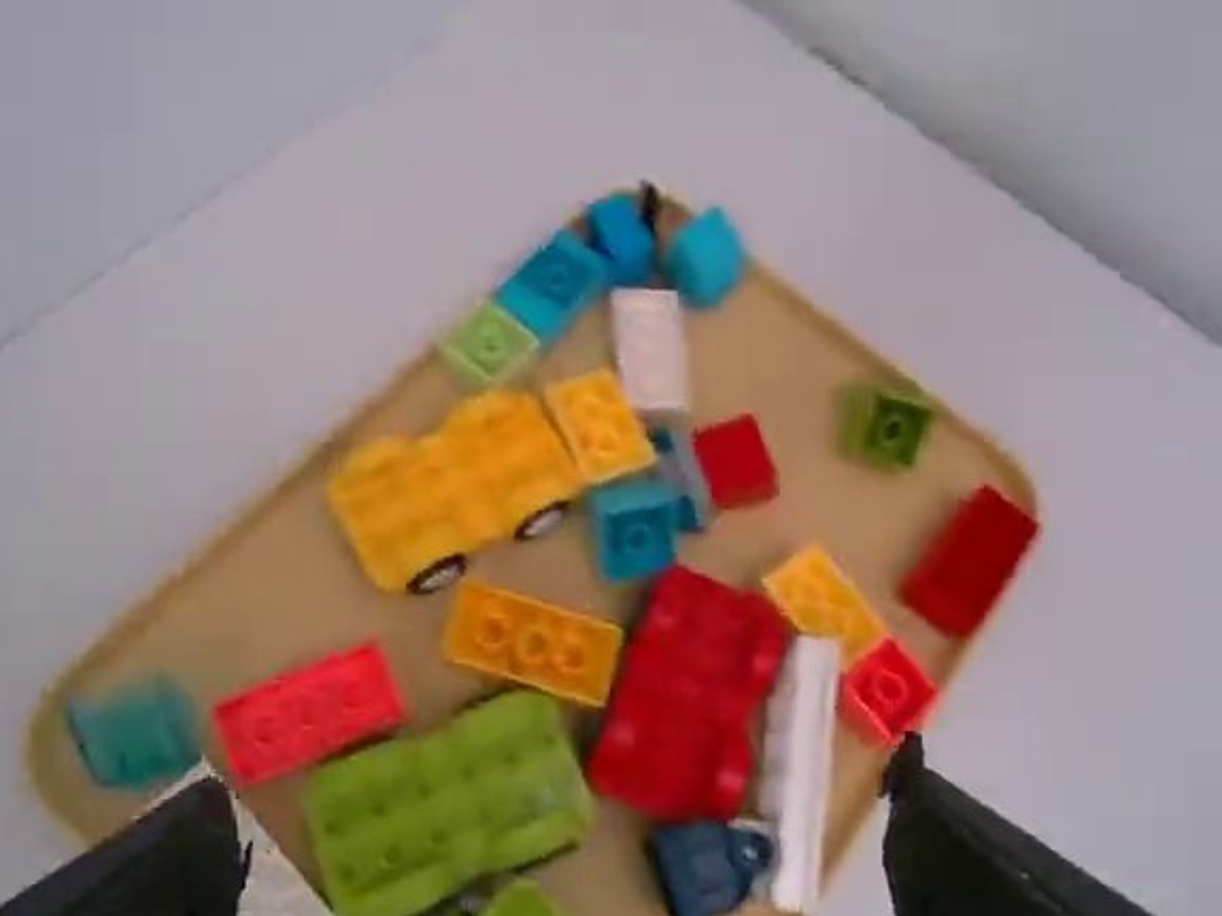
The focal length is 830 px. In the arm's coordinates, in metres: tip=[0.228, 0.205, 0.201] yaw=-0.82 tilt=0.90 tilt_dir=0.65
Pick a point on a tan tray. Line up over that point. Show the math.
Tan tray: at (275, 596)
Going straight down, the gripper lands at: (486, 873)
Gap right in the picture: about -0.088 m
Gap up in the picture: about 0.104 m
Picture right, in the arm's axes = (cos(yaw), sin(yaw)) = (cos(-0.82), sin(-0.82)) = (0.682, -0.731)
Picture up, in the arm's axes = (-sin(yaw), cos(yaw)) = (0.731, 0.682)
Move = gap right * picture right + gap up * picture up = -0.088 * (0.682, -0.731) + 0.104 * (0.731, 0.682) = (0.016, 0.135) m
New position = tip + move = (0.228, 0.205) + (0.016, 0.135) = (0.244, 0.340) m
Length of the move = sqrt(0.016^2 + 0.135^2) = 0.136 m
Lined up already (within 0.02 m)? 0.136 >= 0.02, so no
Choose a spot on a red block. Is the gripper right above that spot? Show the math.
Red block: at (341, 700)
Going straight down, the gripper lands at: (486, 873)
Gap right in the picture: about -0.056 m
Gap up in the picture: about 0.060 m
Picture right, in the arm's axes = (cos(yaw), sin(yaw)) = (cos(-0.82), sin(-0.82)) = (0.682, -0.731)
Picture up, in the arm's axes = (-sin(yaw), cos(yaw)) = (0.731, 0.682)
Move = gap right * picture right + gap up * picture up = -0.056 * (0.682, -0.731) + 0.060 * (0.731, 0.682) = (0.006, 0.082) m
New position = tip + move = (0.228, 0.205) + (0.006, 0.082) = (0.234, 0.287) m
Length of the move = sqrt(0.006^2 + 0.082^2) = 0.082 m
Lined up (within 0.02 m)? 0.082 >= 0.02, so no
